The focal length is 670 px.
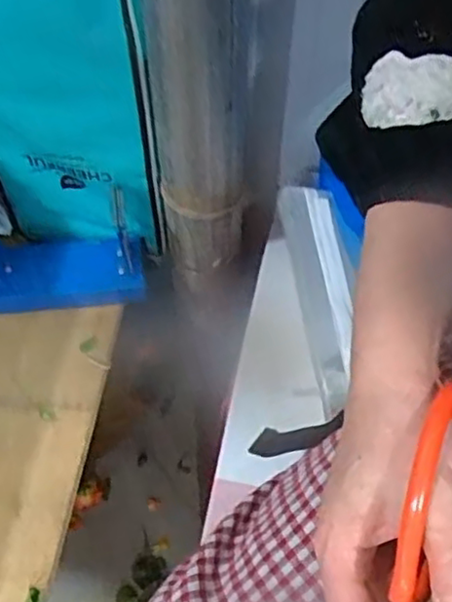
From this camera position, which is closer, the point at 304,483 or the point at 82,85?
the point at 304,483

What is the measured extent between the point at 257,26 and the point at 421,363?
374 mm

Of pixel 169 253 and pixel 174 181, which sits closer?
pixel 174 181

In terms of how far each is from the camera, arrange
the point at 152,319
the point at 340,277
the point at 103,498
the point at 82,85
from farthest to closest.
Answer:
1. the point at 103,498
2. the point at 152,319
3. the point at 340,277
4. the point at 82,85

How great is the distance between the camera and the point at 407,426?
0.861 feet

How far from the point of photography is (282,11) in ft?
1.846

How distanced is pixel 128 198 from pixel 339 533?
436mm

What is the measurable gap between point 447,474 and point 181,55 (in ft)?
1.191

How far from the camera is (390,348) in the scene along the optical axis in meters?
0.286

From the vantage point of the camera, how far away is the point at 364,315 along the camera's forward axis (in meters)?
0.296

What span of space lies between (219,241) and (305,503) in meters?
0.317

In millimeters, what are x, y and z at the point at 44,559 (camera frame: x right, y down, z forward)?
(-153, 219, 559)

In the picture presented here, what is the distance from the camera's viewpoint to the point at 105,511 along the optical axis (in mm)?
895

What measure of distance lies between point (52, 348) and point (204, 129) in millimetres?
261

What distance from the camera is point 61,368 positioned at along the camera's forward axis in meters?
0.649

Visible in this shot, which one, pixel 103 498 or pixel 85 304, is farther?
pixel 103 498

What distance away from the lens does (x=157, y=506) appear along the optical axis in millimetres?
897

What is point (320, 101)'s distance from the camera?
0.654 meters

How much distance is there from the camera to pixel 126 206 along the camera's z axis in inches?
25.51

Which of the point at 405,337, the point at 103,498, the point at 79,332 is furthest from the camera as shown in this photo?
the point at 103,498

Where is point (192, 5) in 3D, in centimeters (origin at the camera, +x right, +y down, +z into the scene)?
(-2.1, -19.1, 46.0)

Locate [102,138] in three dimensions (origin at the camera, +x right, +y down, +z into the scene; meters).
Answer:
(-0.100, -0.131, 0.576)

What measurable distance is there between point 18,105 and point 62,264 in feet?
0.566
